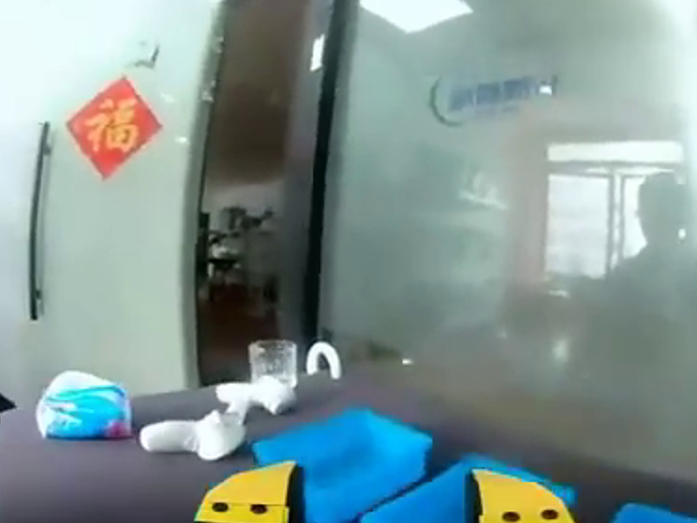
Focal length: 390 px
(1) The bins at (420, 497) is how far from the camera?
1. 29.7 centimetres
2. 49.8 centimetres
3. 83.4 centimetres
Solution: 1
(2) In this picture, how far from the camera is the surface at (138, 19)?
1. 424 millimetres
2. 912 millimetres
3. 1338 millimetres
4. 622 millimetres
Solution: 3
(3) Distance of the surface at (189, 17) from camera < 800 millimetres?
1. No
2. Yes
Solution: 1
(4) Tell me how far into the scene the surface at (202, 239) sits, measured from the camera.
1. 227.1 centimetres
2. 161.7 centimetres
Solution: 2
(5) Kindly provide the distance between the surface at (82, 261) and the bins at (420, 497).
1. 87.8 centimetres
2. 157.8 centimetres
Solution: 2
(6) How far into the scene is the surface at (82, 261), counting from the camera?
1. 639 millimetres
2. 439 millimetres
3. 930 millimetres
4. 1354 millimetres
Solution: 4
